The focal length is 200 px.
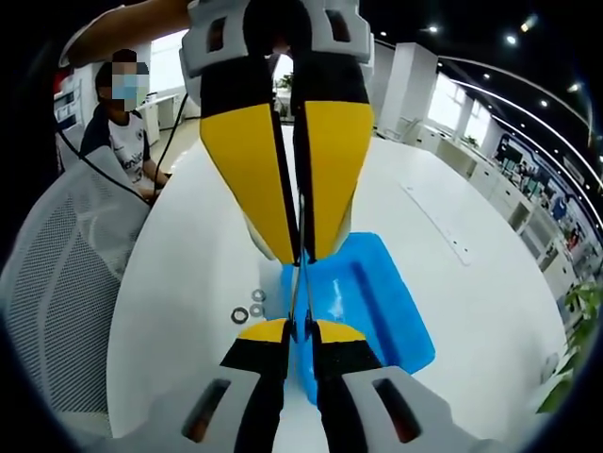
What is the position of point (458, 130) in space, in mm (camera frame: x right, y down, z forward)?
(3928, -2532, 3422)

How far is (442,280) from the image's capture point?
0.851 ft

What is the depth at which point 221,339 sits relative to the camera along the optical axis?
0.167 meters

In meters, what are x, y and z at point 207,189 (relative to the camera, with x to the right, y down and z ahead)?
(-0.185, -0.081, 0.350)

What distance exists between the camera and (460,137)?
3.487 metres

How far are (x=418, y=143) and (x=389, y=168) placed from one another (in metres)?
3.227

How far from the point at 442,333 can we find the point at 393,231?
0.195m

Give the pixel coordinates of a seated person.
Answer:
(123, 132)

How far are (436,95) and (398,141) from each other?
9.762 ft

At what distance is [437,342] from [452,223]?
33.1 cm

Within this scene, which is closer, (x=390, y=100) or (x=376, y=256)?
(x=376, y=256)

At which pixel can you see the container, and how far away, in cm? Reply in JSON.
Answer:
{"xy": [377, 302], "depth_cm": 21.5}

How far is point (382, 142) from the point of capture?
0.809 metres

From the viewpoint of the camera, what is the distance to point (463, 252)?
1.044 feet

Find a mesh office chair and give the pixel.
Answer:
[66,284]

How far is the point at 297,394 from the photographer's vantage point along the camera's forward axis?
0.138 m

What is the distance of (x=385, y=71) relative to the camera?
3.064 m

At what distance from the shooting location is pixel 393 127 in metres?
3.224

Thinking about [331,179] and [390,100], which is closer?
[331,179]

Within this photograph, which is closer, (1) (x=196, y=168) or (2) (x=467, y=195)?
(1) (x=196, y=168)
